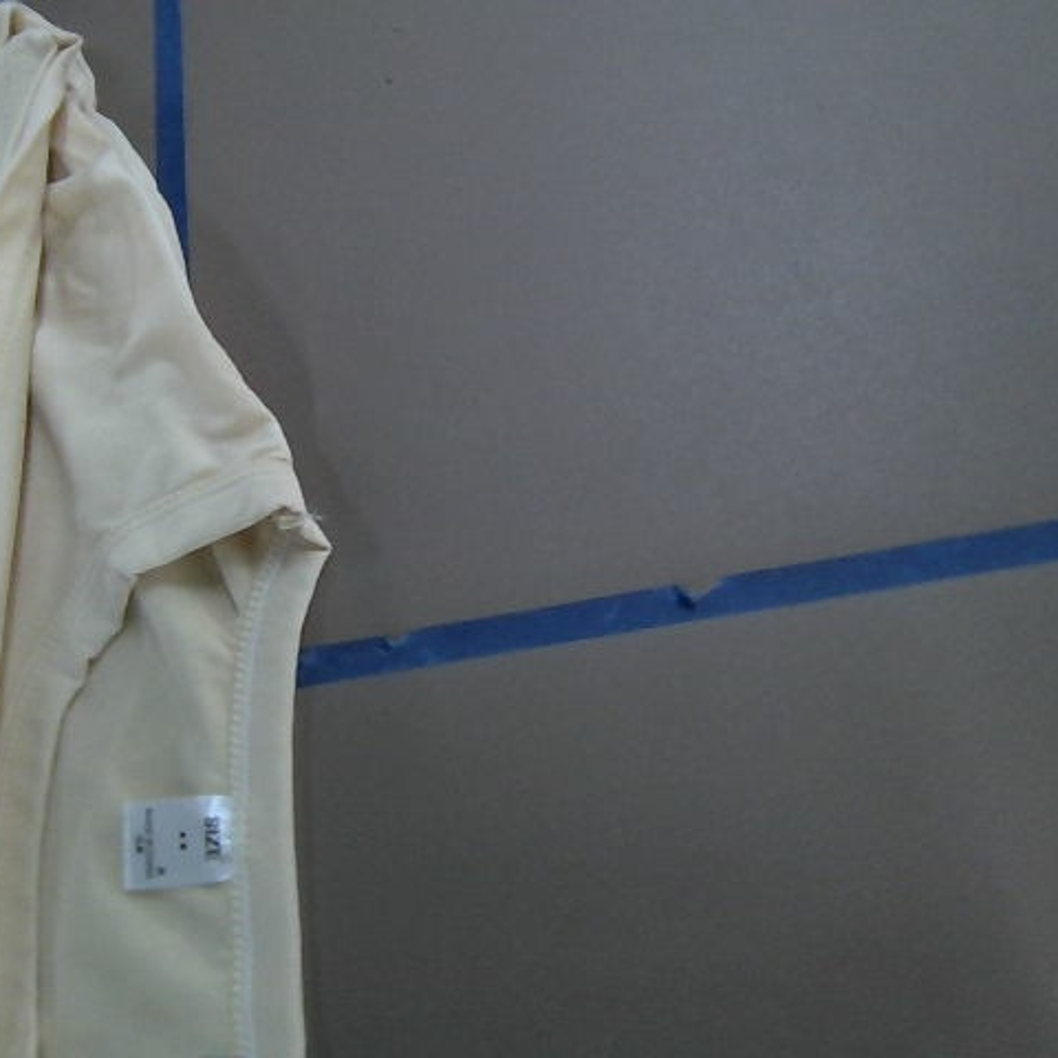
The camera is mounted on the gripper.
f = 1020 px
<question>Range to the label? Answer in inches. Just the number.</question>
<answer>9.6</answer>
<question>How wide is the label, so I know how far to open the claw? Answer in inches. Just the number.</question>
<answer>1.0</answer>
